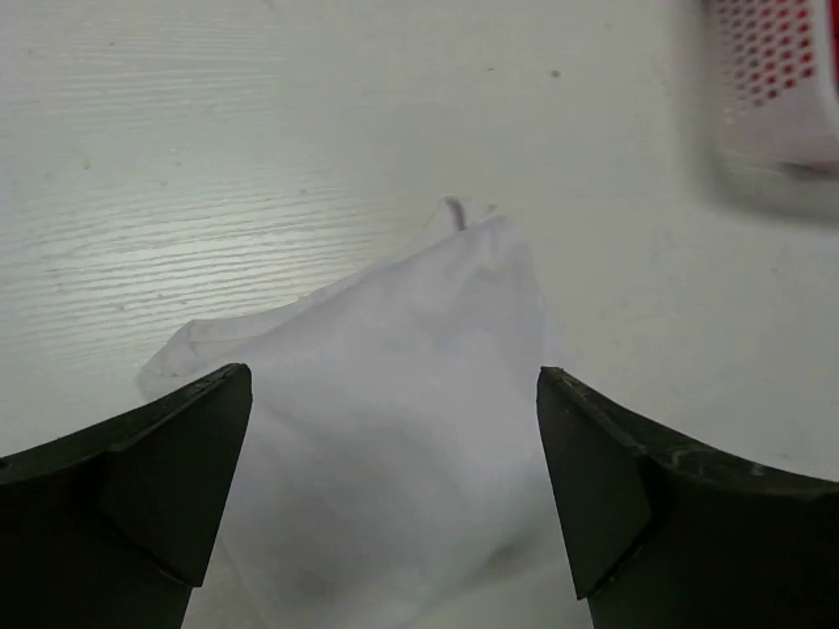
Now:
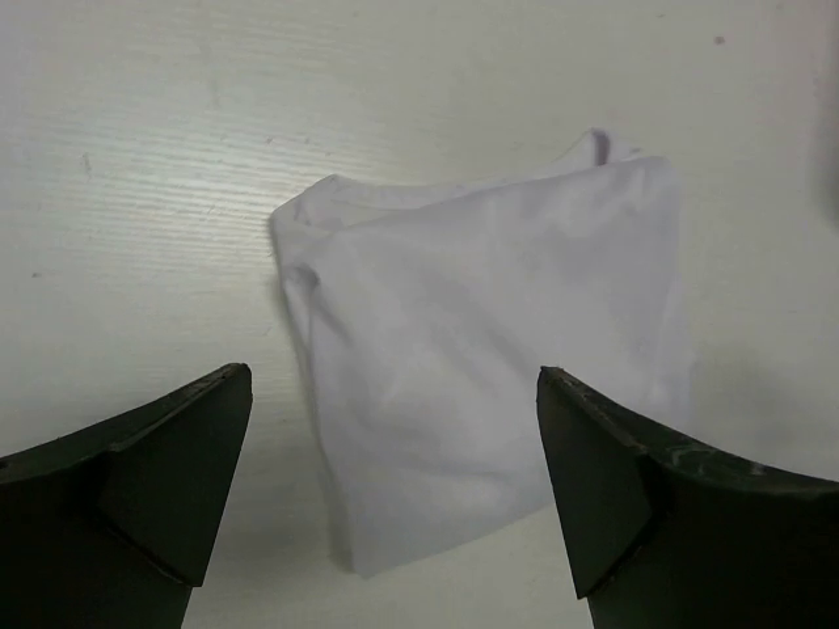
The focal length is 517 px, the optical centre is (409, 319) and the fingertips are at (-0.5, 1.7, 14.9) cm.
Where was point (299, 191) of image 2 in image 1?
[162, 346]
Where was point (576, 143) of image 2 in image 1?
[432, 216]
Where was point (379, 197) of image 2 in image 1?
[242, 327]
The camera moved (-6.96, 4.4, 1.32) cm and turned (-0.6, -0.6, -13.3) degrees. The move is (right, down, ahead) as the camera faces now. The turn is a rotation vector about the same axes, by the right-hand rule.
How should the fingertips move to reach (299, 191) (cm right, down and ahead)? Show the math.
Same point in image 1: (162, 346)
Lens distortion: small
Without the rotation = (162, 346) rotated by (0.6, 0.6, 13.3) degrees = (170, 284)
Shift in x = 170 - 299 = -129 px
Pixels from centre = 170 - 409 = -239 px
Depth = (focal length * move right - pixels from centre * move ahead) / shift = (517 * (-6.96) - (-239) * 1.32) / (-129) = (-3598.32 - (-315.48)) / (-129) = -3282.84 / (-129) = 25.4 cm
Right of the camera = (x - centre x) * depth / focal length = (299 - 409) * 25.4 / 517 = -5.4 cm
Down from the camera = (y - centre y) * depth / focal length = (191 - 319) * 25.4 / 517 = -6.3 cm
From the fingertips = (right, down, depth) - fingertips = (-5.4, -6.3, 25.4) - (-0.5, 1.7, 14.9) = (-4.9, -8.0, 10.5) cm
Between the fingers? no
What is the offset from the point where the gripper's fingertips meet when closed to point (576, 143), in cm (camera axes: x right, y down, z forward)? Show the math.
Same point in image 1: (432, 216)
Lens distortion: small
Without the rotation = (432, 216) rotated by (0.6, 0.6, 13.3) degrees = (461, 219)
Shift in x = 461 - 576 = -115 px
Pixels from centre = 461 - 409 = 52 px
Depth = (focal length * move right - pixels from centre * move ahead) / shift = (517 * (-6.96) - 52 * 1.32) / (-115) = (-3598.32 - 68.64) / (-115) = -3666.96 / (-115) = 31.9 cm
Right of the camera: about 10.4 cm
Down from the camera: about -11.0 cm
From the fingertips = (right, down, depth) - fingertips = (10.4, -11.0, 31.9) - (-0.5, 1.7, 14.9) = (10.9, -12.7, 17.0) cm
Between the fingers? no
